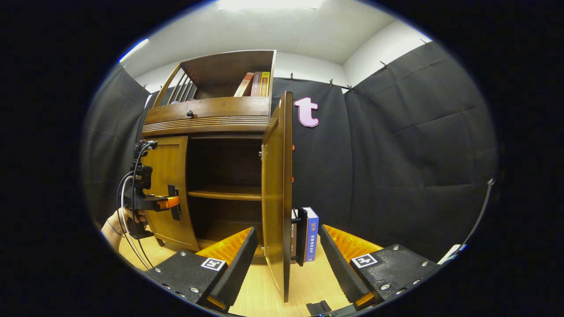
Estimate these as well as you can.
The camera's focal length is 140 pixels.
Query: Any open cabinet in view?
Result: Yes
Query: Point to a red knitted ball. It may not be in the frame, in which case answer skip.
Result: skip
